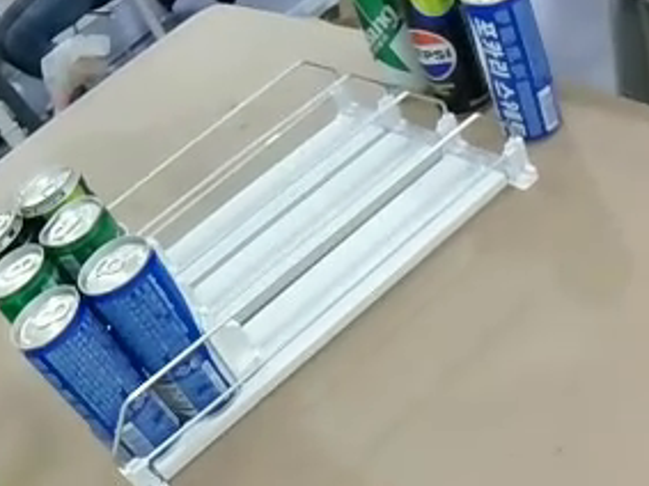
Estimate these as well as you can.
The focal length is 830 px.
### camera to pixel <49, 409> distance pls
Its depth is about 65.1 cm.

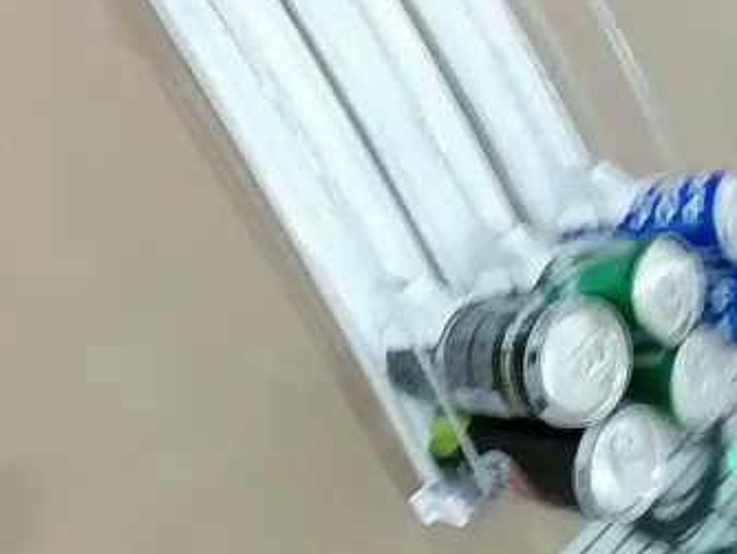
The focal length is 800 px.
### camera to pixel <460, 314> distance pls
Its depth is about 39.6 cm.

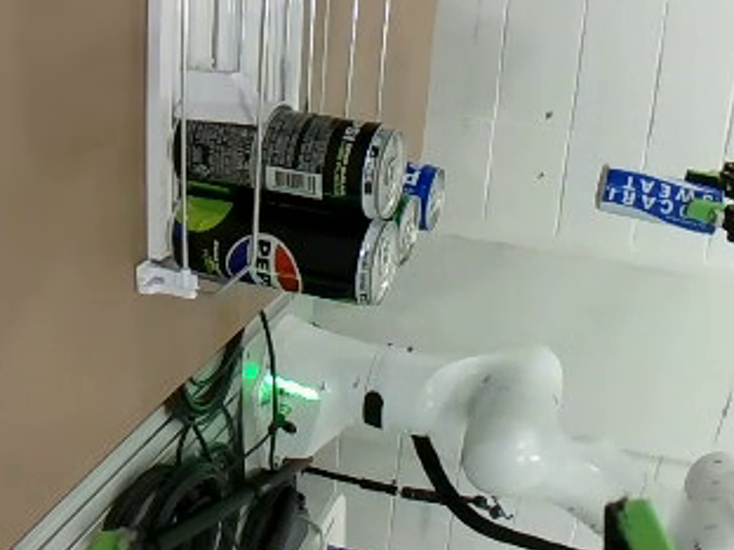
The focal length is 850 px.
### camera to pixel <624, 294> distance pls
Its depth is about 210.3 cm.

